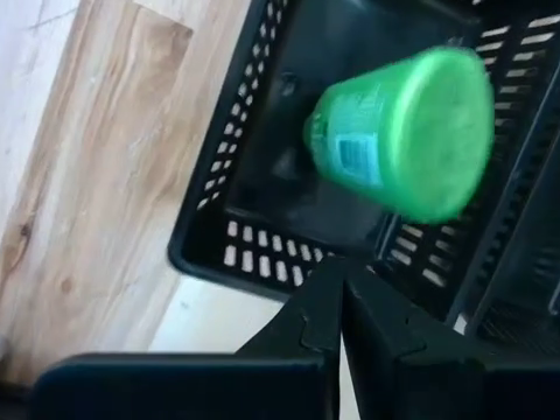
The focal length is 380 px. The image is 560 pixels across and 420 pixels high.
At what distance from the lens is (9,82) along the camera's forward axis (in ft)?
0.534

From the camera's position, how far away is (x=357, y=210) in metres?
0.201

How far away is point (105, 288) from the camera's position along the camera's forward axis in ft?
0.610

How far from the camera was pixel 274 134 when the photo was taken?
187mm

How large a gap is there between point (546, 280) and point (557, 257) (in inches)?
0.60

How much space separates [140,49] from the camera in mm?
170

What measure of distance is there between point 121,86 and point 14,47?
0.043 m

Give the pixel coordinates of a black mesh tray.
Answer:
[218,250]

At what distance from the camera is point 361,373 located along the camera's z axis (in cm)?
7.6

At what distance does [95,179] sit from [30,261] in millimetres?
48

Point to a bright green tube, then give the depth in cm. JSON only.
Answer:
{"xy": [404, 134], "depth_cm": 9.6}

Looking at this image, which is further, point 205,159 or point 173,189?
point 173,189

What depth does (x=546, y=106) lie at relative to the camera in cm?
13.7

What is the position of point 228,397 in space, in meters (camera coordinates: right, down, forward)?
(-0.005, 0.017, 0.035)

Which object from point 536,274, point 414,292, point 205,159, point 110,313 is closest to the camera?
point 205,159

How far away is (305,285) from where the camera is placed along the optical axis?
0.273ft

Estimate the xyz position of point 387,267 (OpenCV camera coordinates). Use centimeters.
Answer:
(5.6, 3.0, 19.4)

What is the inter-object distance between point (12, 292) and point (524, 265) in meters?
0.271

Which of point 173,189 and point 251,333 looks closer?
point 173,189
